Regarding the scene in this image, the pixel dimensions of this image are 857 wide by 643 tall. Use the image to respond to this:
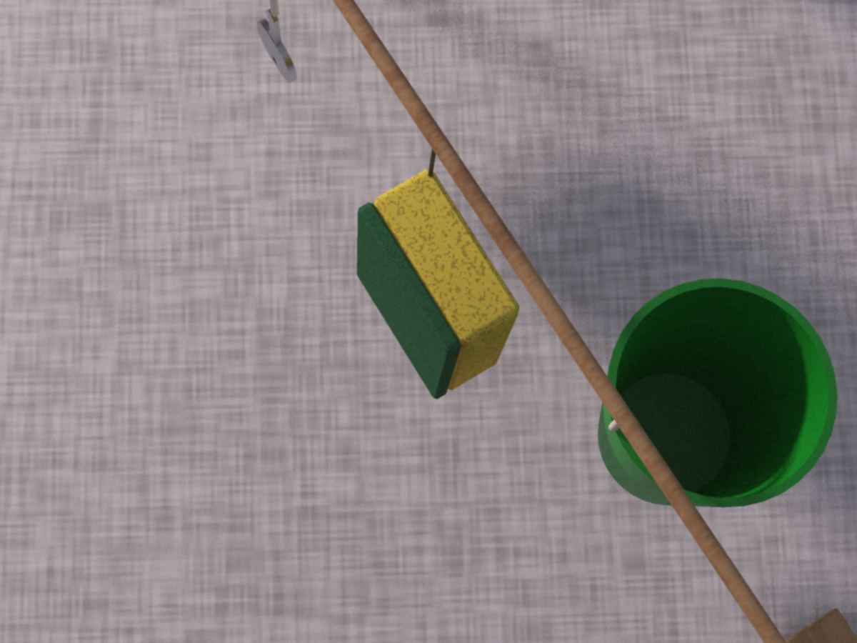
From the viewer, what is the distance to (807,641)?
0.725 meters

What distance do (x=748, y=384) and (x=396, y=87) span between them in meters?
0.179

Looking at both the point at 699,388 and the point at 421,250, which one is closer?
the point at 421,250

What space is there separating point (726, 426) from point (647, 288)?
5.25 inches

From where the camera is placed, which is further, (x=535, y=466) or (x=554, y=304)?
(x=535, y=466)

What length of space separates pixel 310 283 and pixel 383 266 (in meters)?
0.170

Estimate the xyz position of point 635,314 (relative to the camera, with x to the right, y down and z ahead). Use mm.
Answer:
(70, -2, 558)

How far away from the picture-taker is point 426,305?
0.575 meters

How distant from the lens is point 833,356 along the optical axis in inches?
30.17

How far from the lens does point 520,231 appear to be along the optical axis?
0.772 metres

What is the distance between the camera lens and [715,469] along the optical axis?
2.117 ft

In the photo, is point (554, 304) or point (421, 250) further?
point (421, 250)

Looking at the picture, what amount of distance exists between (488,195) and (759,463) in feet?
0.741

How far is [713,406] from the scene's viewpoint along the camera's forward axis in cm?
65.1

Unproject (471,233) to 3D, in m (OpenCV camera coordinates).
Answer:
(0.015, -0.031, 0.583)

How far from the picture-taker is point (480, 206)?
54.0cm

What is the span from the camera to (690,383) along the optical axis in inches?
25.68
